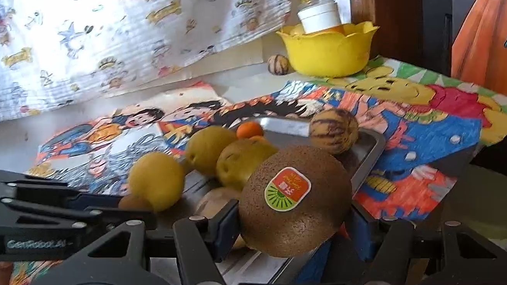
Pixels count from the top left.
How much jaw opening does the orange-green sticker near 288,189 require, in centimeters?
1.9 centimeters
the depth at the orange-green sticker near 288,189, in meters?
0.116 meters
